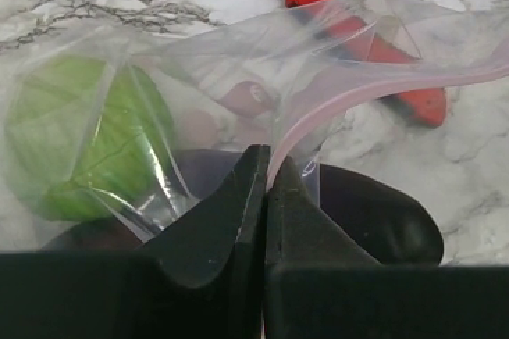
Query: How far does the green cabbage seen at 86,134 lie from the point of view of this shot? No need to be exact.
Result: Approximately 28 cm.
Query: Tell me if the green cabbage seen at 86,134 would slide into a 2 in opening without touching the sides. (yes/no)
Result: no
